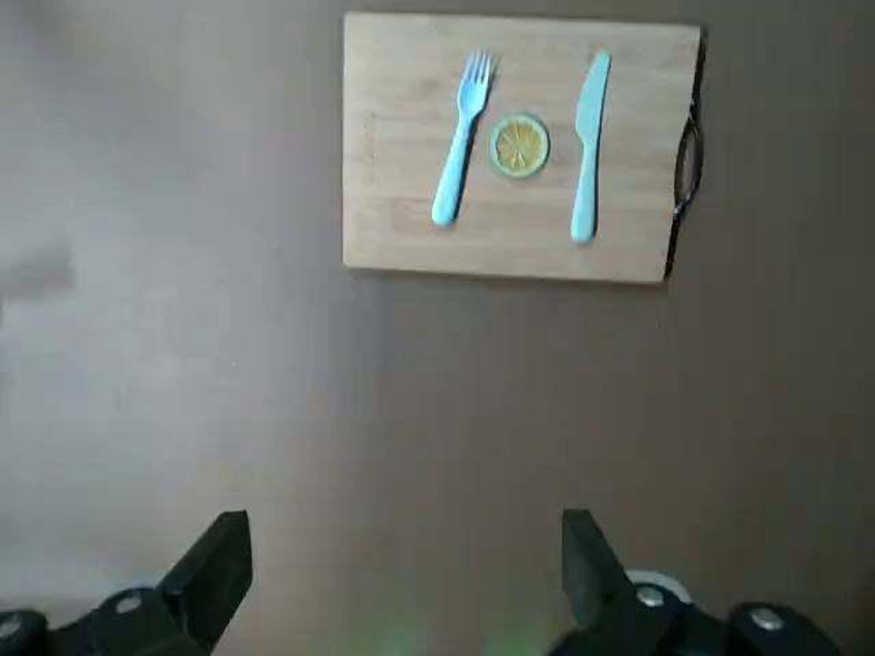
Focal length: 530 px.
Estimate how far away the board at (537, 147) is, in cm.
51.9
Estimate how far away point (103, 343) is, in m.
0.601
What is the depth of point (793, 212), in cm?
52.9
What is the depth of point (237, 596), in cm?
12.9
